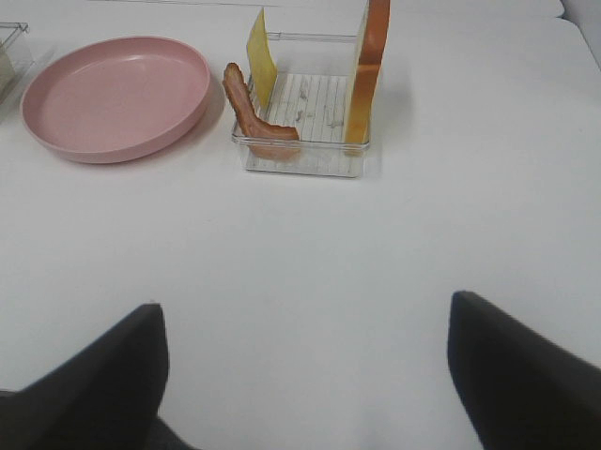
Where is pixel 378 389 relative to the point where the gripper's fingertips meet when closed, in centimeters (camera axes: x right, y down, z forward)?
(5.5, 9.7, 21.5)

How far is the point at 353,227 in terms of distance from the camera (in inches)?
16.89

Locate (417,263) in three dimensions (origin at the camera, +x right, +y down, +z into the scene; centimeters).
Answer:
(9.9, 4.7, 40.2)

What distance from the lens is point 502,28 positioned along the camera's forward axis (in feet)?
2.076

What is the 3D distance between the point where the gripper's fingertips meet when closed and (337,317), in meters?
0.259

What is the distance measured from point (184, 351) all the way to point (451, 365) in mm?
278

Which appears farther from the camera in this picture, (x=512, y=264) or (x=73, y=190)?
(x=73, y=190)

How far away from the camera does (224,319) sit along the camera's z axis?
0.373m

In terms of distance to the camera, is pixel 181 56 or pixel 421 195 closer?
pixel 421 195

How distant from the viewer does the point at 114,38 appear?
582mm

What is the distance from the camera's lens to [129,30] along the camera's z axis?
2.143 feet

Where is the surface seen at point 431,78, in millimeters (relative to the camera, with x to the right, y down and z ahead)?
(157, -157, 568)

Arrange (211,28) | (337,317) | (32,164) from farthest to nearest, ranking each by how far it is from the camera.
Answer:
(211,28) > (32,164) > (337,317)

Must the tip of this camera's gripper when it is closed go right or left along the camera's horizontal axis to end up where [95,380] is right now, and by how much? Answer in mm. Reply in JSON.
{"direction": "left", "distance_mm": 36}

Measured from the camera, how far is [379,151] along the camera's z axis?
1.611 ft

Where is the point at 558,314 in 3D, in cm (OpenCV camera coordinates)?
(20.0, 8.3, 36.9)

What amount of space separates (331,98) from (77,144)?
0.929 feet

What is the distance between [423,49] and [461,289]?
351 mm

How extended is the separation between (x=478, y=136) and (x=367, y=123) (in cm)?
13.4

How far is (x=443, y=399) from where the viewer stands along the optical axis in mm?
330

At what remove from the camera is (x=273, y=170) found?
1.549 feet

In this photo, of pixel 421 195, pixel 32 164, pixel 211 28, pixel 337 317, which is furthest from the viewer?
pixel 211 28

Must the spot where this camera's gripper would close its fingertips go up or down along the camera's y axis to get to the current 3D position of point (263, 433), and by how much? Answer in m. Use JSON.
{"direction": "down", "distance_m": 0.121}

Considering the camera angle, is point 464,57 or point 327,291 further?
point 464,57

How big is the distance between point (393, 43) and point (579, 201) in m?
0.305

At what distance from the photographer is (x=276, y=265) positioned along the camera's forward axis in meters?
0.404

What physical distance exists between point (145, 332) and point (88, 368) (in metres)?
0.018
